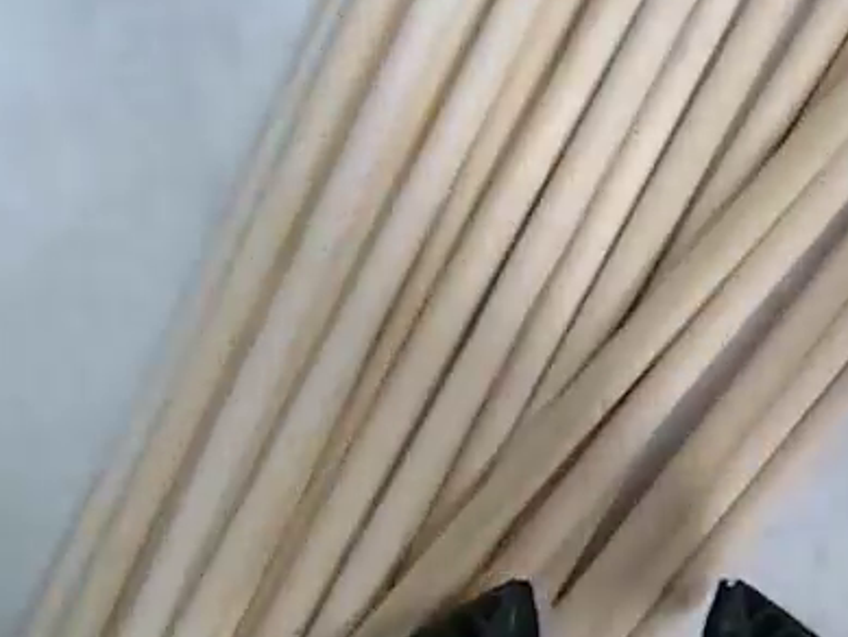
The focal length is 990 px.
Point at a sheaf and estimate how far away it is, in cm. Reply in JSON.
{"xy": [543, 339], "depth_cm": 14.9}
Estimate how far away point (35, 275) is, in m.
0.154
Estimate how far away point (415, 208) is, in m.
0.146
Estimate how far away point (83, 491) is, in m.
0.157
